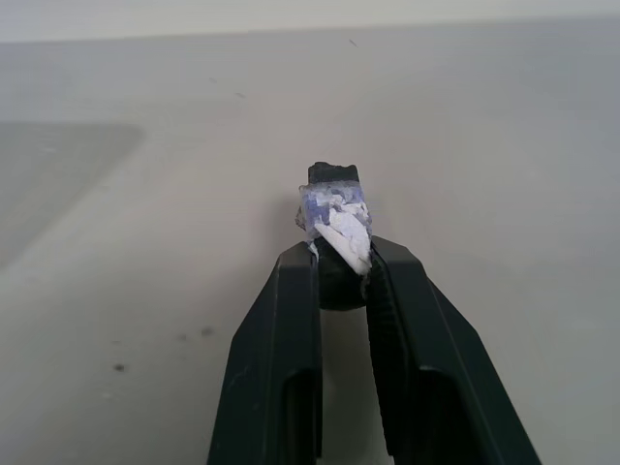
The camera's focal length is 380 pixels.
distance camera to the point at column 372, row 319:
80 millimetres
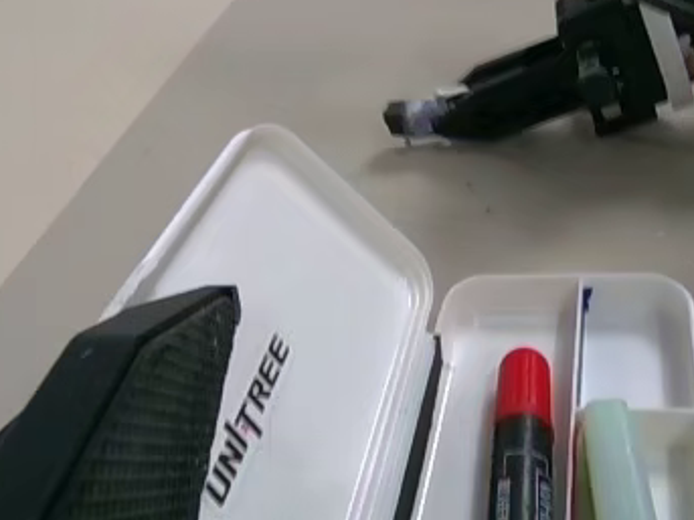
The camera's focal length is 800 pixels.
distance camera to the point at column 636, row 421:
218 millimetres
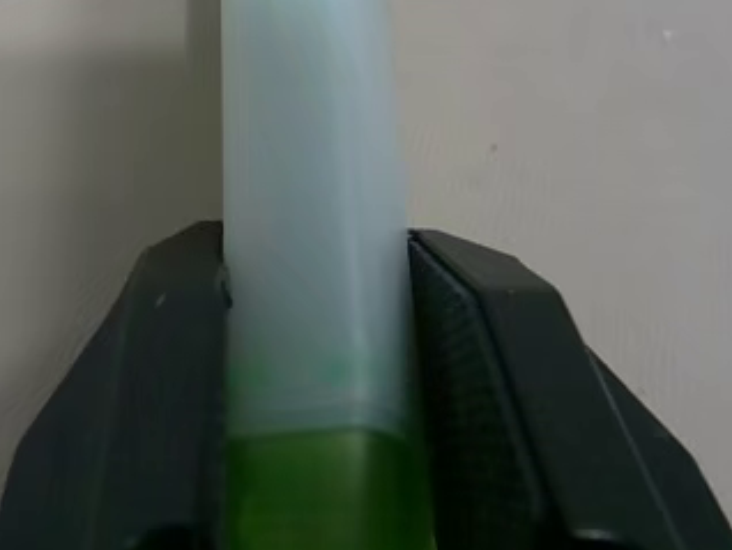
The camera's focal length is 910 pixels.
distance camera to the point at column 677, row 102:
124 millimetres
